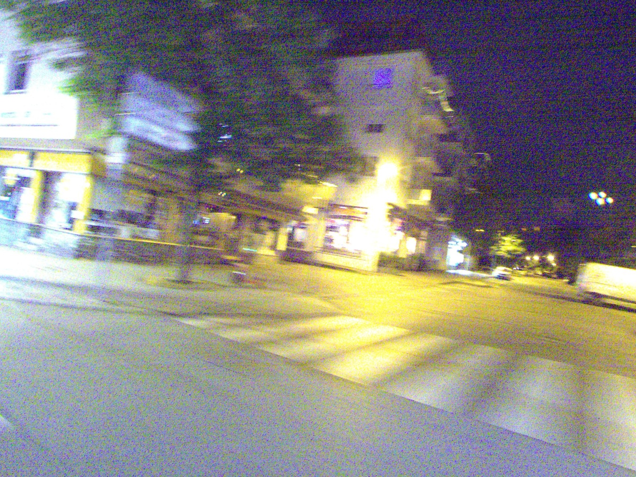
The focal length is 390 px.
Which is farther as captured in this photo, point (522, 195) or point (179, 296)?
point (522, 195)

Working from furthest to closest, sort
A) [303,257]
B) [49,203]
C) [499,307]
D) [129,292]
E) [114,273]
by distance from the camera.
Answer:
[303,257]
[499,307]
[49,203]
[114,273]
[129,292]

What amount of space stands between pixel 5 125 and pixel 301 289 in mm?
10085

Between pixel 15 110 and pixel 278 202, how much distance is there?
9.71m

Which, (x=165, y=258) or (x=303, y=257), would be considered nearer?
(x=165, y=258)

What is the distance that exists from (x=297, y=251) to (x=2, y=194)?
14.0 meters

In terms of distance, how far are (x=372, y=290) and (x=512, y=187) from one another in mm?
18162

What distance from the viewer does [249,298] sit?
9.65 metres

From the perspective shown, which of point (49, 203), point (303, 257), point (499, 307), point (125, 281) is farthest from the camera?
point (303, 257)

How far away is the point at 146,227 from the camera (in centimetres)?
1767

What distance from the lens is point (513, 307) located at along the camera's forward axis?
52.4 ft

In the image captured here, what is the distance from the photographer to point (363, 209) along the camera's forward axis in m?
26.3

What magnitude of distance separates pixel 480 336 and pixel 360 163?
595 cm

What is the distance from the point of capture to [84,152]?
493 inches

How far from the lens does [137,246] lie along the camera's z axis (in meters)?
14.0

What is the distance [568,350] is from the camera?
798 centimetres

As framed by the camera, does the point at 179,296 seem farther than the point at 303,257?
No

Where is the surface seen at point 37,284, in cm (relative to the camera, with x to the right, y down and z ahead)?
(-540, 86, 795)

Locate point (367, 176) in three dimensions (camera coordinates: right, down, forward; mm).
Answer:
(3372, -4017, 26350)

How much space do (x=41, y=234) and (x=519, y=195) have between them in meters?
28.4

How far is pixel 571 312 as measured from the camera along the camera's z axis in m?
16.7

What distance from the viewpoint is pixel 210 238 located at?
17.5 metres

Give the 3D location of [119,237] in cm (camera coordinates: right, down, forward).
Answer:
(-658, -2, 1356)
